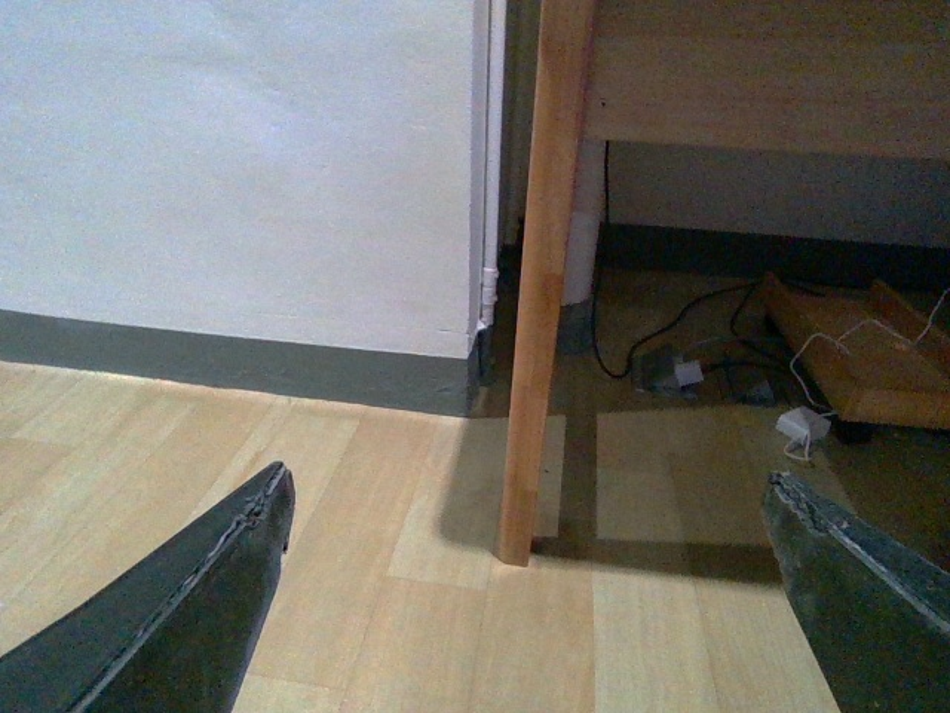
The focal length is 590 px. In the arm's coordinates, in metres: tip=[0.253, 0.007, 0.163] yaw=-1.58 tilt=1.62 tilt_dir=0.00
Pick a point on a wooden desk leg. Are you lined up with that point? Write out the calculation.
Wooden desk leg: at (566, 37)
Where the gripper would land if lowered straight down: below the picture
Offset right in the picture: about 0.056 m
Offset up in the picture: about 0.409 m
Picture right, in the arm's axes = (cos(yaw), sin(yaw)) = (cos(-1.58), sin(-1.58)) = (-0.009, -1.000)
Picture up, in the arm's axes = (-sin(yaw), cos(yaw)) = (1.000, -0.009)
Move = offset right * picture right + offset up * picture up = 0.056 * (-0.009, -1.000) + 0.409 * (1.000, -0.009) = (0.408, -0.060) m
Goal = tip + move = (0.253, 0.007) + (0.408, -0.060) = (0.661, -0.053) m
Length of the move = sqrt(0.408^2 + (-0.060)^2) = 0.412 m
Lined up (within 0.02 m)? 0.412 >= 0.02, so no
